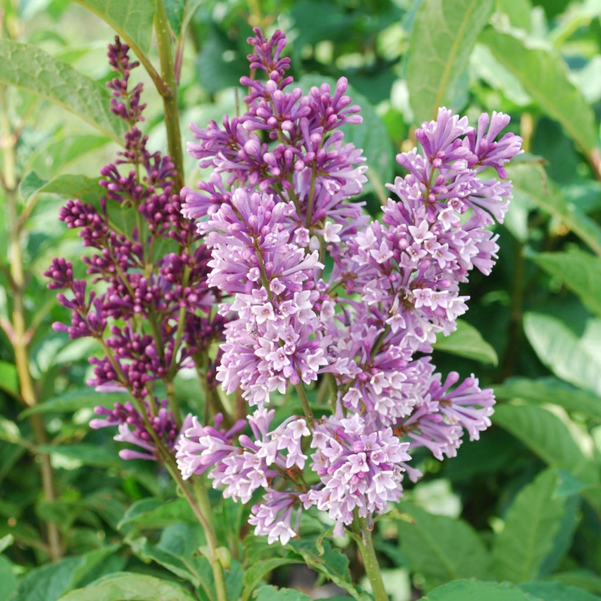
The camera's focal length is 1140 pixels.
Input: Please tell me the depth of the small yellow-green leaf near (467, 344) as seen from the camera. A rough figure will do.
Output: About 18 in
